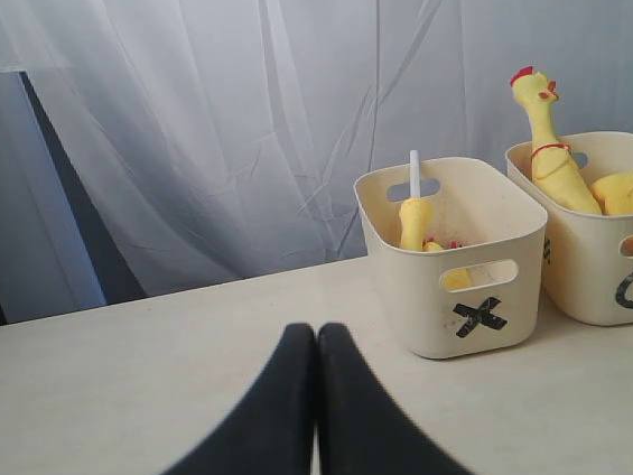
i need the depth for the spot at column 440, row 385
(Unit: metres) roughly 0.581 meters
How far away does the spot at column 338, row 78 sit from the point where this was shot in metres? roughly 0.856 meters
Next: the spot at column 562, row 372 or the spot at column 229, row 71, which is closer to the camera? the spot at column 562, row 372
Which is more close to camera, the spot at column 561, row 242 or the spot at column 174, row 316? the spot at column 561, row 242
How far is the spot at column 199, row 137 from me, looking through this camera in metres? roughly 0.904 meters
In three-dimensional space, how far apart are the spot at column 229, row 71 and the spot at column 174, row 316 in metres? roughly 0.379 meters
